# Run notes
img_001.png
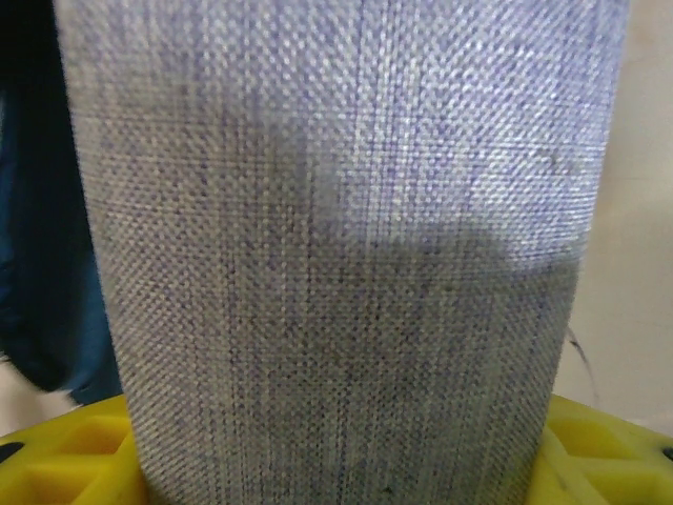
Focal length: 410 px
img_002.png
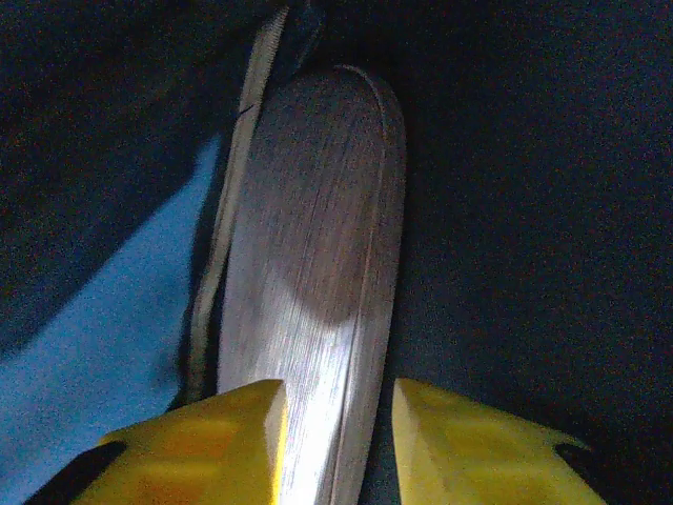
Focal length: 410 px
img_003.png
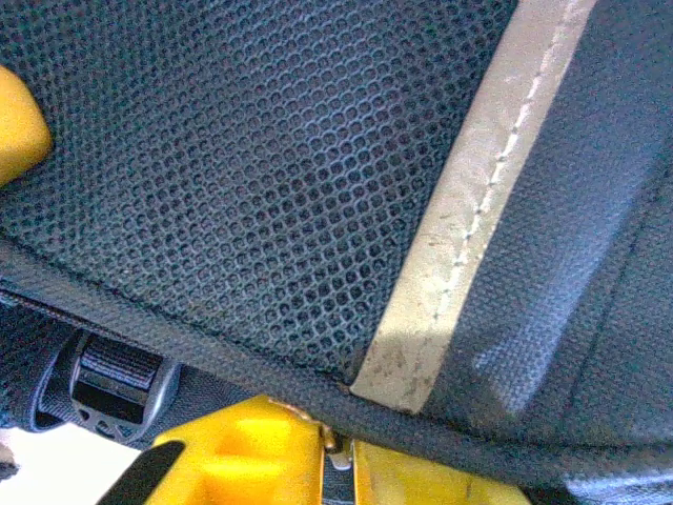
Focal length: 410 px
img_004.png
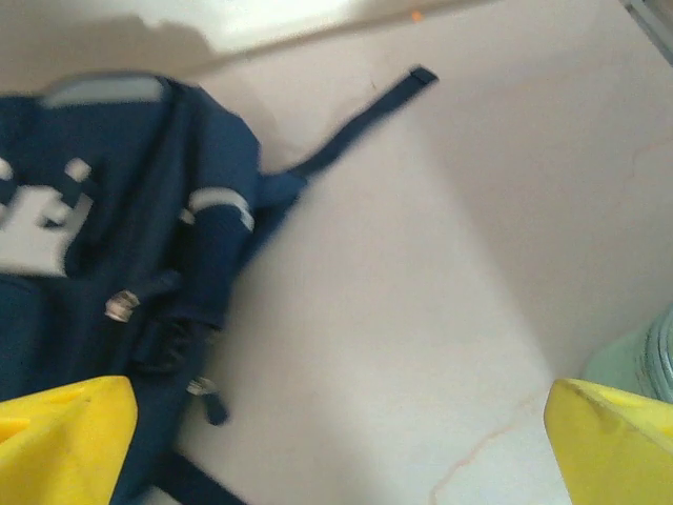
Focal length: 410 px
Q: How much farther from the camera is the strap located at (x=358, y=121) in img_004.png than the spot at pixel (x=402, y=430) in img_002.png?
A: 29.8 centimetres
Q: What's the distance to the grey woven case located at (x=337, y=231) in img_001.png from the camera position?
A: 5.1 centimetres
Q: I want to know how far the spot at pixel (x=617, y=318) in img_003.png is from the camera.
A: 6.8 centimetres
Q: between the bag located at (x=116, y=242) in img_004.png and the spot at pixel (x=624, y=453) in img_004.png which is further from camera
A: the bag located at (x=116, y=242) in img_004.png
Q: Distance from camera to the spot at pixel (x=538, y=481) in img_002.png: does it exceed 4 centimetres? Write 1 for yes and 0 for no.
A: 1
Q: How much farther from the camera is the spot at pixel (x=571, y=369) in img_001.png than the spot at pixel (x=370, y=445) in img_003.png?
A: 10.3 centimetres
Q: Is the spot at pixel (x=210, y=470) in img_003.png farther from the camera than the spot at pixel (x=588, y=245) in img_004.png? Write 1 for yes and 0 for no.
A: 0
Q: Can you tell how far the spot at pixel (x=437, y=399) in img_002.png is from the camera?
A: 8.0 centimetres
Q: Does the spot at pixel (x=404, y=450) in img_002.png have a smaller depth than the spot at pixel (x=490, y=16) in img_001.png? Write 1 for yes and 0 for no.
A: 0
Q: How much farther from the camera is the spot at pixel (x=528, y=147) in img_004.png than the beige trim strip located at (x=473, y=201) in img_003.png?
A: 26.7 centimetres
